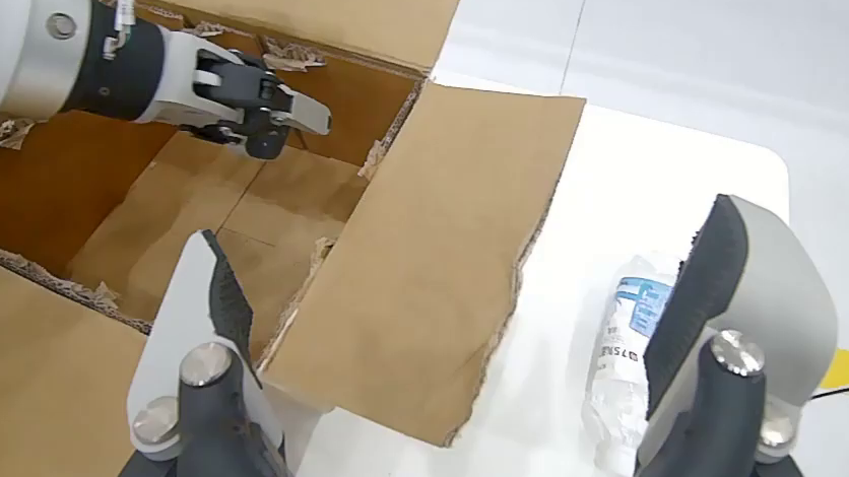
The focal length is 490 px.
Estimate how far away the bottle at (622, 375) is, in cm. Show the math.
Actual size ≈ 16.8 cm
Edge pixels: (603, 469), (646, 258)
Size in pixels = √((646 - 603)² + (469 - 258)²) = 215 px
Depth = focal length × actual size / size in pixels = 490 × 16.8 / 215 = 38.3 cm
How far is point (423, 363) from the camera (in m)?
0.253
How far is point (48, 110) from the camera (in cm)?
22.3
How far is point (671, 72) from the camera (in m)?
1.482
